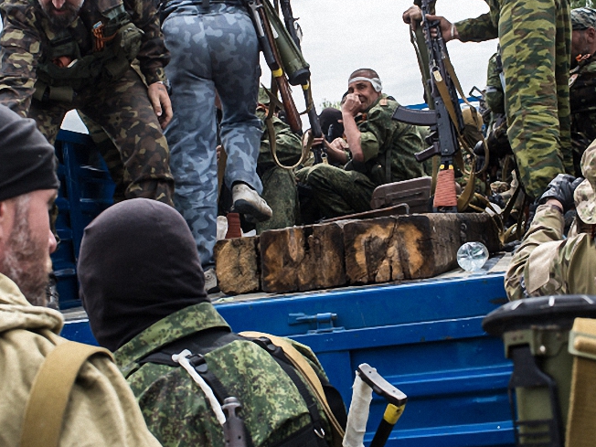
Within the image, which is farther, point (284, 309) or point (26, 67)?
point (26, 67)

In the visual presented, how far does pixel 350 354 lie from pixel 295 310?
0.28m

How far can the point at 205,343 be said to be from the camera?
2.05 m

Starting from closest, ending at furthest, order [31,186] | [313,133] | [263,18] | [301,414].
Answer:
[31,186], [301,414], [263,18], [313,133]

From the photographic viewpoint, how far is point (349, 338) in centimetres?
310

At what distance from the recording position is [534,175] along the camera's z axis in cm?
433

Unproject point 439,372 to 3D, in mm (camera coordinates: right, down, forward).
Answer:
(511, 539, 2997)

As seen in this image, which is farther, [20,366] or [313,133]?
[313,133]

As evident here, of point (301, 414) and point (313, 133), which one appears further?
point (313, 133)

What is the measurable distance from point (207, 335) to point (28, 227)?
2.50ft

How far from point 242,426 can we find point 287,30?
389cm

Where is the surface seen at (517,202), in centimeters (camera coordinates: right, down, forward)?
(137, -13, 514)

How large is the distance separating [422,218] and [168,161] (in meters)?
1.73

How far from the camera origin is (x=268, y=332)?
10.9ft

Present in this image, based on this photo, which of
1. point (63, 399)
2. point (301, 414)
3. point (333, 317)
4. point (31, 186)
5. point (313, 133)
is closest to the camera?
point (63, 399)

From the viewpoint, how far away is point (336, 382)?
3109mm

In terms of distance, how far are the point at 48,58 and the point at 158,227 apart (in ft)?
8.62

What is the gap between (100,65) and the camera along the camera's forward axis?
4.57 metres

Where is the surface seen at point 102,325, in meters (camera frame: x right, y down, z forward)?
(-0.49, 0.26, 2.10)

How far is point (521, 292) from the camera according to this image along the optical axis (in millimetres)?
2808

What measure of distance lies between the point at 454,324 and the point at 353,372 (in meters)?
0.42

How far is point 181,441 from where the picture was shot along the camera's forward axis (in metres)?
1.84

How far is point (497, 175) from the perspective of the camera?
6012 mm
